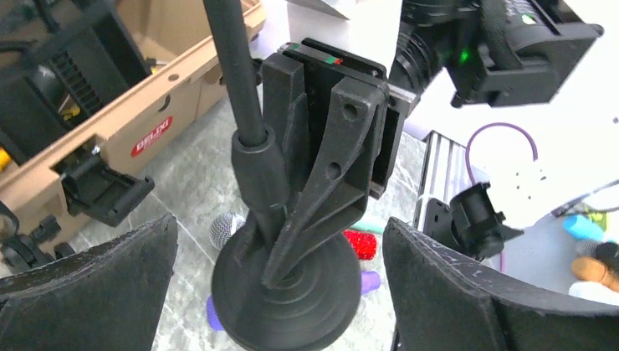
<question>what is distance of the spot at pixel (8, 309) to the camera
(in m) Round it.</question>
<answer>0.06 metres</answer>
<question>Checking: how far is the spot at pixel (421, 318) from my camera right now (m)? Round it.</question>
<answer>0.10 metres</answer>
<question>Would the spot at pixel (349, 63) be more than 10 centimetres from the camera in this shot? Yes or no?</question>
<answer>Yes</answer>
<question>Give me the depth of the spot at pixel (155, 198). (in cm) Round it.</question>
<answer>47 centimetres</answer>
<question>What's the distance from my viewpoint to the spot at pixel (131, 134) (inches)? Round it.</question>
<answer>16 inches</answer>
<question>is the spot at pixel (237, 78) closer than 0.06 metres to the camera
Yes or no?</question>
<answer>No</answer>
